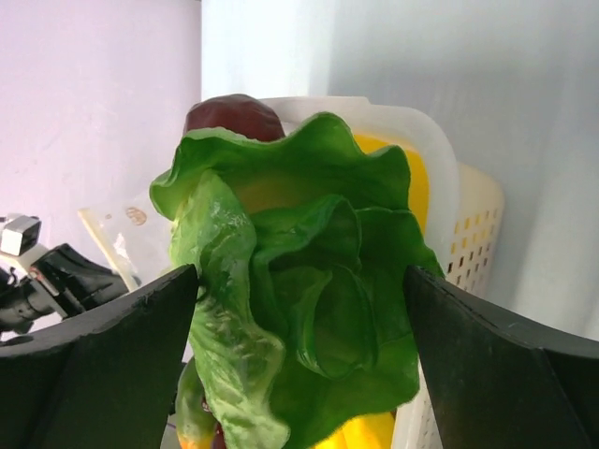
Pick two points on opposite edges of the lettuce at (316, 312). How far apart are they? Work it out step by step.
Actual size ~ 10.3 cm
Opposite edges: (272, 142), (345, 420)
Size in pixels = sqrt((345 - 272)**2 + (420 - 142)**2) = 287 px
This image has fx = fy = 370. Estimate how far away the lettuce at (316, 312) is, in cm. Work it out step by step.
Depth = focal length * actual size / size in pixels = 370 * 10.3 / 287 = 13.3 cm
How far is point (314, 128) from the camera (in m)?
0.127
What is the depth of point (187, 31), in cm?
80.7
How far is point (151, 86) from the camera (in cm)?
80.5
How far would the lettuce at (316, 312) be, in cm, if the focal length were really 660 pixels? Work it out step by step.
Depth = focal length * actual size / size in pixels = 660 * 10.3 / 287 = 23.7 cm
